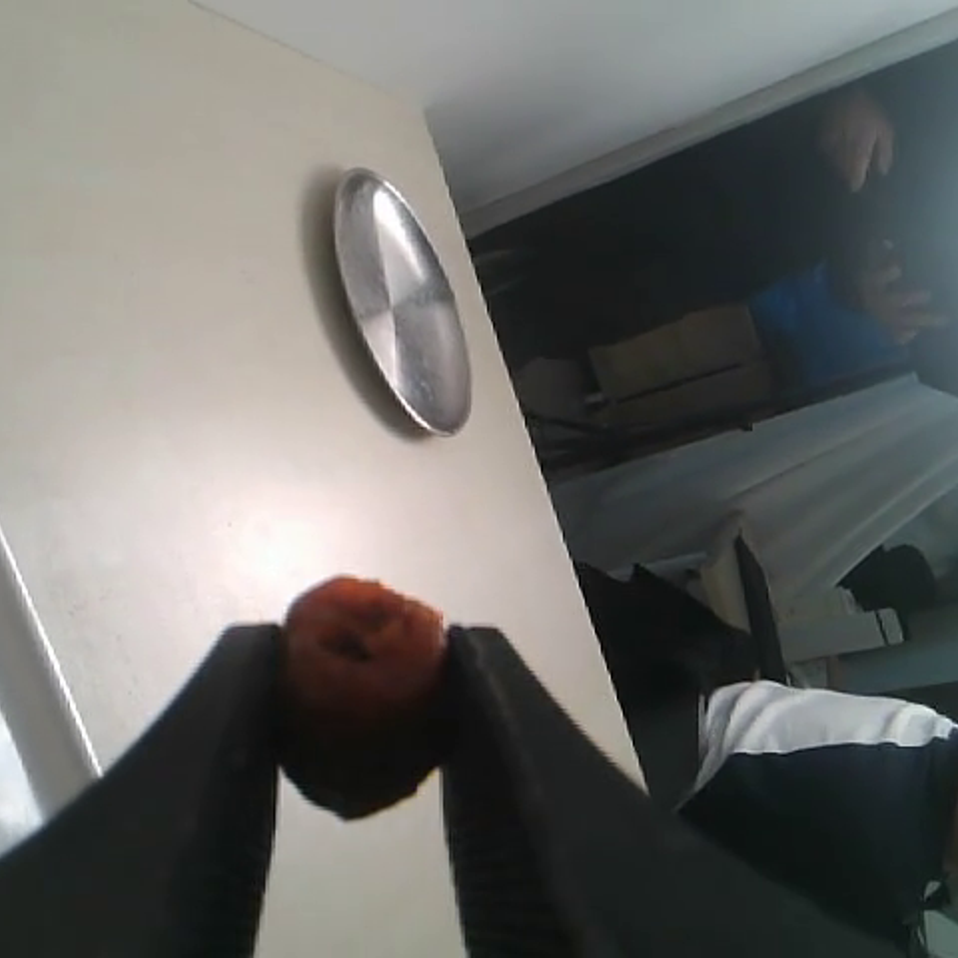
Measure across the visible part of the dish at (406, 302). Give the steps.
Actual span ≈ 19.6 cm
Edges: (352, 169), (450, 433)
Apparent span = sqrt((450 - 352)^2 + (433 - 169)^2) = 282 px
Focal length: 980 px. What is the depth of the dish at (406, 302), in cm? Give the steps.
Distance from the camera = focal length * actual span / apparent span = 980 * 19.6 / 282 = 68.1 cm
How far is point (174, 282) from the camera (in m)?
0.474
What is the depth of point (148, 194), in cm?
47.7
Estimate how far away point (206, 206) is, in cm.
52.2
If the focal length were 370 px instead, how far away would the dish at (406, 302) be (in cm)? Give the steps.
Distance from the camera = focal length * actual span / apparent span = 370 * 19.6 / 282 = 25.7 cm
